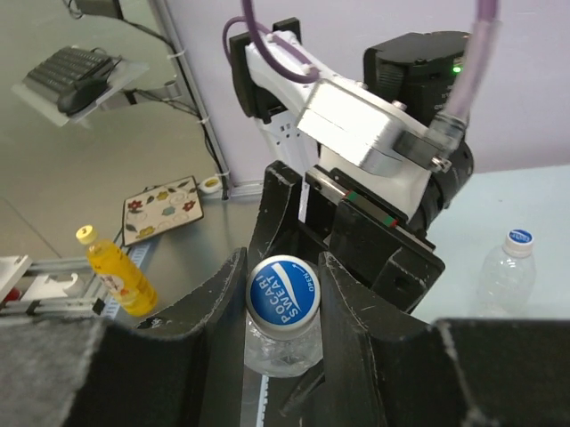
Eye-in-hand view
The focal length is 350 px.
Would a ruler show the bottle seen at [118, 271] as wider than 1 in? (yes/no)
Yes
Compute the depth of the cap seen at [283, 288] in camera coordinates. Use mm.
118 mm
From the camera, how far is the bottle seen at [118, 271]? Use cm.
62.4 cm
